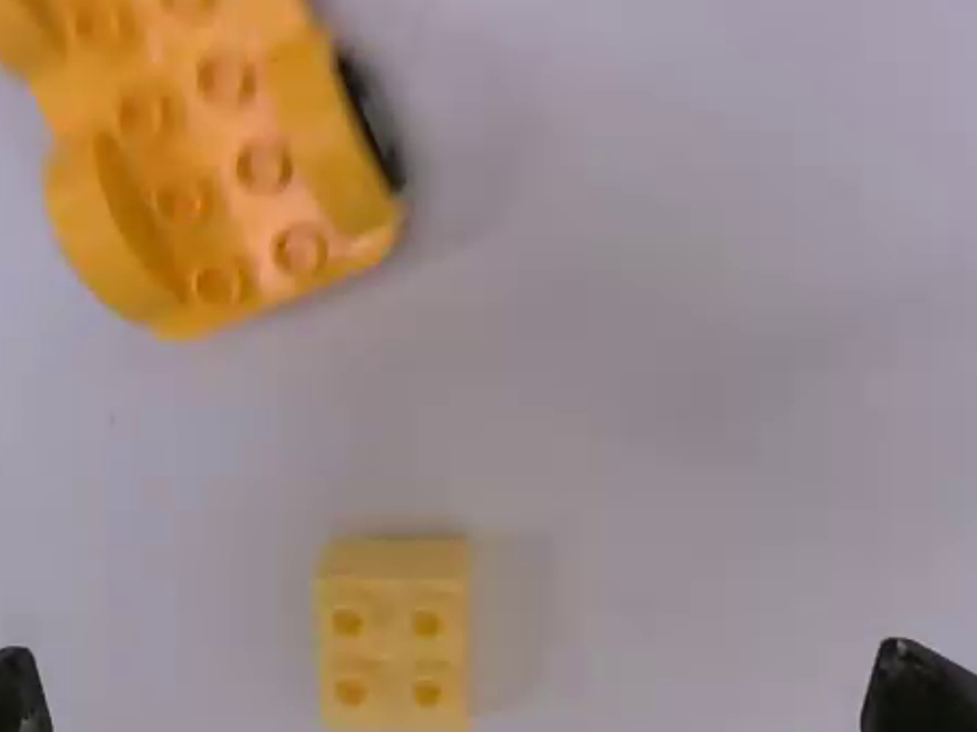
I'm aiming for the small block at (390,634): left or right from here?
Left.
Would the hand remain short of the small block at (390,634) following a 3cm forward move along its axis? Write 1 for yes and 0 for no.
1
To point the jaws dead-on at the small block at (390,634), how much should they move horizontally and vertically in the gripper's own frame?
Left 1.3cm, down 4.6cm.
